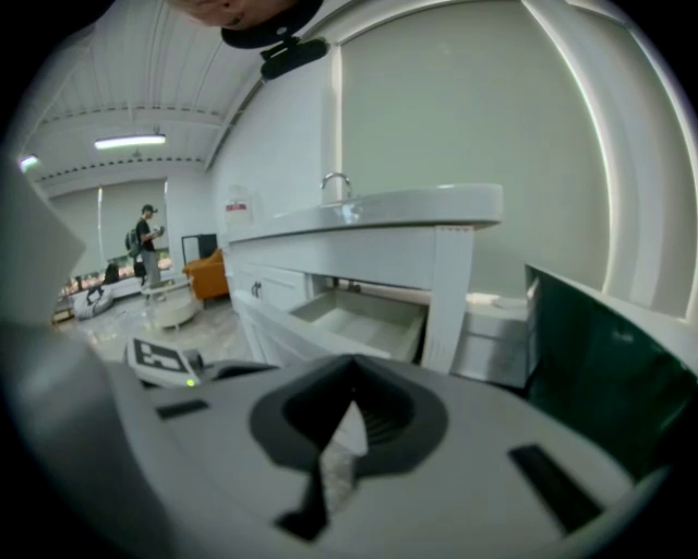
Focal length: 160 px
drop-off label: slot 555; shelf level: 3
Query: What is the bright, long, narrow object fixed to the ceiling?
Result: It is a ceiling light.
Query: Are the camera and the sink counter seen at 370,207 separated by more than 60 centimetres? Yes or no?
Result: No
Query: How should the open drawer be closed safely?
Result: Push it in gently by its front, keeping fingers clear of the gap.
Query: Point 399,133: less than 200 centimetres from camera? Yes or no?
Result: Yes
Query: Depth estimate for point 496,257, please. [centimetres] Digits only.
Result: 62.2
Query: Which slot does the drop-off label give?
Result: The drop-off label gives slot 555.
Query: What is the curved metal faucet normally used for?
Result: It is normally used to dispense water for washing.
